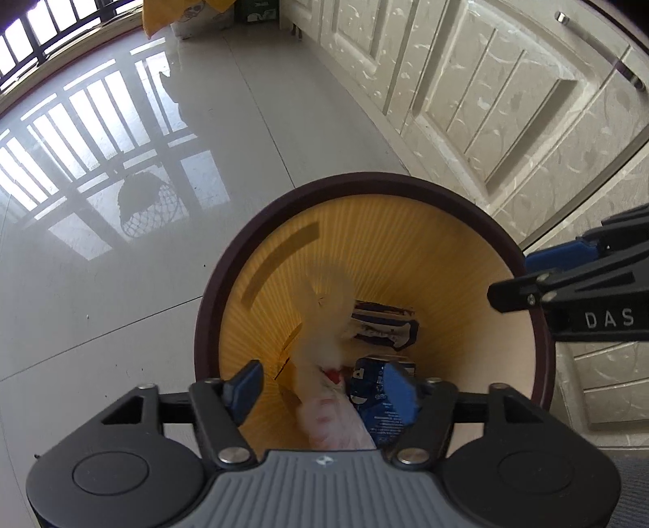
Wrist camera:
[request] Could you estimate how far the dark wrapper at (383, 325) is from the camera?
[reply] About 33.8 cm.
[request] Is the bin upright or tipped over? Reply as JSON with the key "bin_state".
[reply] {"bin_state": "upright"}
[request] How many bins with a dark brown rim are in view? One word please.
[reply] One
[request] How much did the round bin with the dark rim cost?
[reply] The photo doesn't show what the bin cost, so I can't tell.
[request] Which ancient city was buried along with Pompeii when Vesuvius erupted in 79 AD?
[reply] Herculaneum
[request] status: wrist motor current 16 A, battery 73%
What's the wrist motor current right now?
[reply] The wrist motor current is 16 A.
[request] Give me the range from the camera to the blue packet at (375, 390).
[reply] About 29.4 cm.
